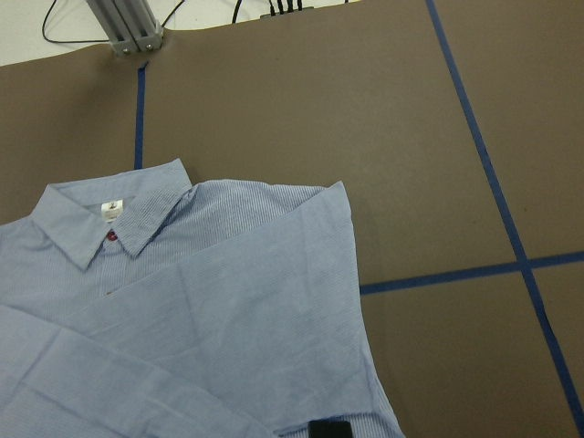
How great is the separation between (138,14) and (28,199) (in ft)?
0.875

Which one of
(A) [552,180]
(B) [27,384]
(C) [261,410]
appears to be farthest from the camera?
(A) [552,180]

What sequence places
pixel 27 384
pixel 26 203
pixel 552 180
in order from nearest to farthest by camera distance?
pixel 27 384
pixel 552 180
pixel 26 203

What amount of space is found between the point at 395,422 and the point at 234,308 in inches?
6.81

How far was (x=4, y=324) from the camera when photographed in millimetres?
419

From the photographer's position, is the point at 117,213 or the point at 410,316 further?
the point at 117,213

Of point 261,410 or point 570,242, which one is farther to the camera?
point 570,242

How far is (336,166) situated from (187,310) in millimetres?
219

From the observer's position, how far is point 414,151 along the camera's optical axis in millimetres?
471

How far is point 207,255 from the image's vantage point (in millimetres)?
435

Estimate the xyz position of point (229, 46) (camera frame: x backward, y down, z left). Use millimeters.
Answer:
(-572, -233, 86)

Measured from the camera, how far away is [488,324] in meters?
0.382

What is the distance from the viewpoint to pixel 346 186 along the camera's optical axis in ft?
1.502

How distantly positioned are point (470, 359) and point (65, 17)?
88.6 cm

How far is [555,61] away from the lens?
0.509 m

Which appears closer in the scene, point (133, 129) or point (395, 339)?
point (395, 339)

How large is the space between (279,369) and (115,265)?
203 millimetres

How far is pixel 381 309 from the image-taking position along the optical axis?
1.301 ft

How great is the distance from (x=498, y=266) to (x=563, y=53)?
0.302 metres

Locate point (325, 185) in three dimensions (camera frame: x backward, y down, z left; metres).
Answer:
(-0.461, -0.035, -0.035)

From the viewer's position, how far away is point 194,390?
1.207ft

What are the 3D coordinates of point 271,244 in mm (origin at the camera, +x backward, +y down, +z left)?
(-432, 27, 22)

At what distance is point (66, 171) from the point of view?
505 mm
